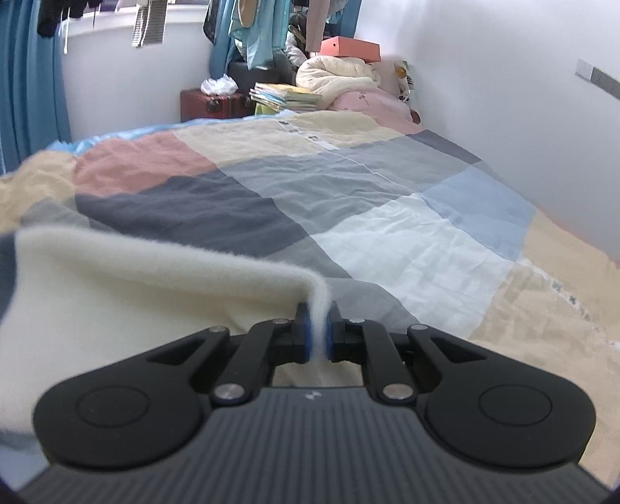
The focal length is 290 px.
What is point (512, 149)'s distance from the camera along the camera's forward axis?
1.205 metres

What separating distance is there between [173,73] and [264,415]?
2110mm

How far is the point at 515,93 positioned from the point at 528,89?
0.274ft

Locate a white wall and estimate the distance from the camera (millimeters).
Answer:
[504,97], 1134 millimeters

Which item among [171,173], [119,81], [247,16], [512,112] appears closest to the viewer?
[171,173]

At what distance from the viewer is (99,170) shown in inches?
10.87

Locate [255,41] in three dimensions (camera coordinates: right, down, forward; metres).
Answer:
(-0.248, -0.837, 0.981)

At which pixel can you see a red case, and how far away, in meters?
(217, 103), 1.366 meters

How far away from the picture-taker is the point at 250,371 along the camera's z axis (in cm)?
6.5

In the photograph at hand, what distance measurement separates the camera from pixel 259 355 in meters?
0.073

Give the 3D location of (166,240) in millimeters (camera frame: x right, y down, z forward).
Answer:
(-123, 0, 216)

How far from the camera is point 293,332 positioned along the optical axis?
0.098 meters

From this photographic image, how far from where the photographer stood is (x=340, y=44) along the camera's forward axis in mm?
1313

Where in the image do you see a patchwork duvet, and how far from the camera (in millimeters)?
(349, 194), 329 millimeters

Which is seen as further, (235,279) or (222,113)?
(222,113)

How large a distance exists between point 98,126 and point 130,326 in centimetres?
194.5

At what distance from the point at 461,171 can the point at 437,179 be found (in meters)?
0.096

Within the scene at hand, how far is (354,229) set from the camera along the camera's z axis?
0.276m

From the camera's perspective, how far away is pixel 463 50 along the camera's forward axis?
1189 millimetres

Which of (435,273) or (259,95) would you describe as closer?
(435,273)
